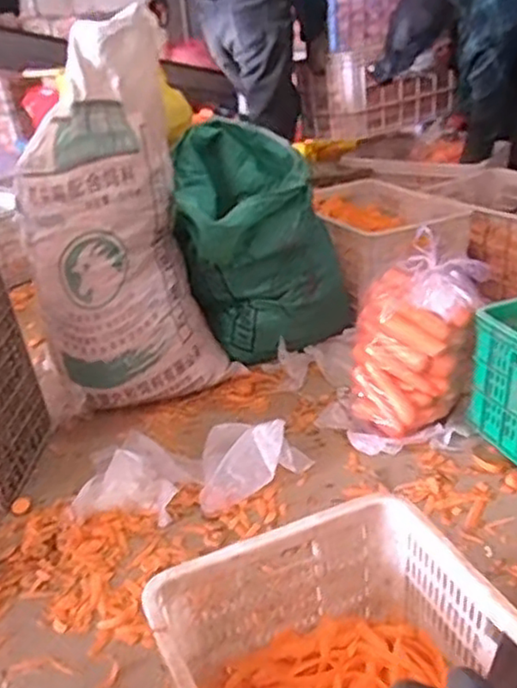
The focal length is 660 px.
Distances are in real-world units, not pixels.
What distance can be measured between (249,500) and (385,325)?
43.7 centimetres

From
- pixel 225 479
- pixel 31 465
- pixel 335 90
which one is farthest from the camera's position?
pixel 335 90

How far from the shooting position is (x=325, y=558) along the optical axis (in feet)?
2.74

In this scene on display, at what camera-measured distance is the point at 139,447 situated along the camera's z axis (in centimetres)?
130.4

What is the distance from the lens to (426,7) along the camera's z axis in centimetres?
196.7

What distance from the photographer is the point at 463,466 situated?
1279mm

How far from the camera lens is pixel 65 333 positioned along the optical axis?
146.5 centimetres

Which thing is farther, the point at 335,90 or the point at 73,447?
the point at 335,90

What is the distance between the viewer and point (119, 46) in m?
1.38

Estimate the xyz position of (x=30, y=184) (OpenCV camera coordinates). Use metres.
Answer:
(-0.477, -0.326, 1.426)

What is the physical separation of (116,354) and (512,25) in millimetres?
1487

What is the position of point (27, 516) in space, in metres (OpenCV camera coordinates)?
(-0.465, 0.345, 1.267)

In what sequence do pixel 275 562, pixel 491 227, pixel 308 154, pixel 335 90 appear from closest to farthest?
pixel 275 562
pixel 491 227
pixel 335 90
pixel 308 154

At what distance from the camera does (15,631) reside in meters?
1.01

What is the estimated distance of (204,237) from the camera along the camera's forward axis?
4.848 feet

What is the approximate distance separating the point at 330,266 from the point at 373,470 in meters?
0.62

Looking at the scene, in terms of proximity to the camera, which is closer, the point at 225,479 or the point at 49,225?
the point at 225,479

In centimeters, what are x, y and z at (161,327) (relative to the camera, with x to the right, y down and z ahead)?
(-22.2, -3.3, 152.1)

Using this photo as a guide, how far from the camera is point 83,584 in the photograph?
1.09 m

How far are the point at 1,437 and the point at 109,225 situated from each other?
493 mm

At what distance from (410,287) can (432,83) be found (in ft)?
4.14

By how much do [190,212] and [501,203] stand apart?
1067 mm
